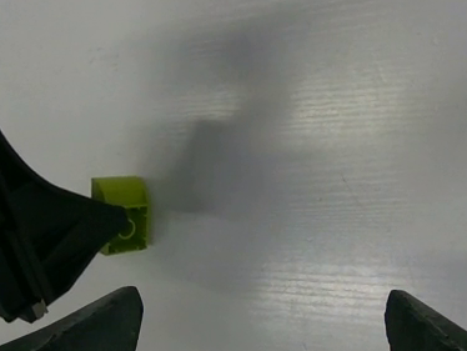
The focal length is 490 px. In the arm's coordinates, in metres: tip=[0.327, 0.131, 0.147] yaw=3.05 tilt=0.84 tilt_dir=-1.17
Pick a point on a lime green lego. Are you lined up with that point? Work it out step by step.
Lime green lego: at (125, 191)
Where the gripper would land if it went straight down: (383, 239)
Gap right in the picture ~ -0.164 m
Gap up in the picture ~ 0.022 m
Picture right, in the arm's axes = (cos(yaw), sin(yaw)) = (cos(3.05), sin(3.05)) = (-0.996, 0.091)
Picture up, in the arm's axes = (-sin(yaw), cos(yaw)) = (-0.091, -0.996)
Move = gap right * picture right + gap up * picture up = -0.164 * (-0.996, 0.091) + 0.022 * (-0.091, -0.996) = (0.161, -0.037) m
Goal = tip + move = (0.327, 0.131) + (0.161, -0.037) = (0.488, 0.094) m
Distance to move = sqrt(0.161**2 + (-0.037)**2) = 0.165 m
Lined up (within 0.02 m)? 0.165 >= 0.02, so no
